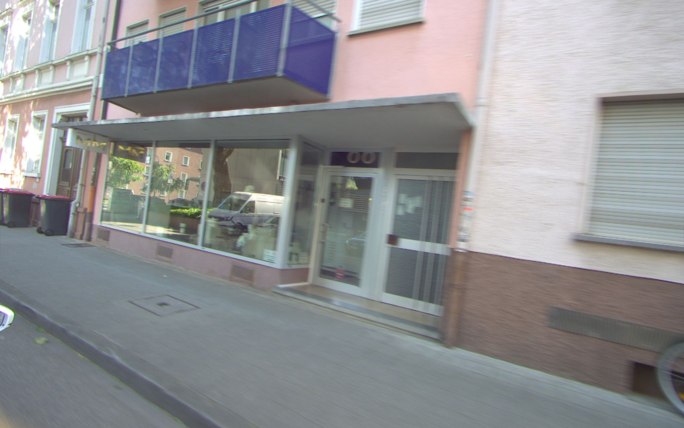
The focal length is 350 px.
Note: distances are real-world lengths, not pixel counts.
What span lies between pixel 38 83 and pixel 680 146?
16466 millimetres

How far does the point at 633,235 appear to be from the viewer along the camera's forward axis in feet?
11.8

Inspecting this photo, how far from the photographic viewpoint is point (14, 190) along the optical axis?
1142cm

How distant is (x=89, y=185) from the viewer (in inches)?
371

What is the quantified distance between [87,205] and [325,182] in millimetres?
7211

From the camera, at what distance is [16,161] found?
12429 millimetres

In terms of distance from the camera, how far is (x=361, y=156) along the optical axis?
6.10 m

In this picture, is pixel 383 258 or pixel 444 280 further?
pixel 383 258

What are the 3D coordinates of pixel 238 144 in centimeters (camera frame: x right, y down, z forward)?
(-215, -157, 723)

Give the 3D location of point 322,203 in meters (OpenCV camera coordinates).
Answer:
(-0.38, -0.36, 6.45)

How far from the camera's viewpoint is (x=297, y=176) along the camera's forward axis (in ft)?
19.2

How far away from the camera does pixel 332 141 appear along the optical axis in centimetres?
588

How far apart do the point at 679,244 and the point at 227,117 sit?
5.65 metres

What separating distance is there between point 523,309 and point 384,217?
2.49m

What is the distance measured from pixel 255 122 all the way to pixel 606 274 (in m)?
4.82

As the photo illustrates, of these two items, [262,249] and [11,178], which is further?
[11,178]

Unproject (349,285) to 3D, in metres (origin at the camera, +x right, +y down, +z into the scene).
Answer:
(0.14, 1.33, 7.86)

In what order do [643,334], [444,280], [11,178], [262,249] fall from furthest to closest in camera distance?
[11,178], [262,249], [444,280], [643,334]

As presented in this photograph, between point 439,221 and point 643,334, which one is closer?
point 643,334

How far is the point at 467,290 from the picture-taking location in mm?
4243

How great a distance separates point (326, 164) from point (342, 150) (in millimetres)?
416

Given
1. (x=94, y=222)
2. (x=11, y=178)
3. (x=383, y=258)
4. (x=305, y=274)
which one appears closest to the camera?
(x=383, y=258)

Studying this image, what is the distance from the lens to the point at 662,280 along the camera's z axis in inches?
132
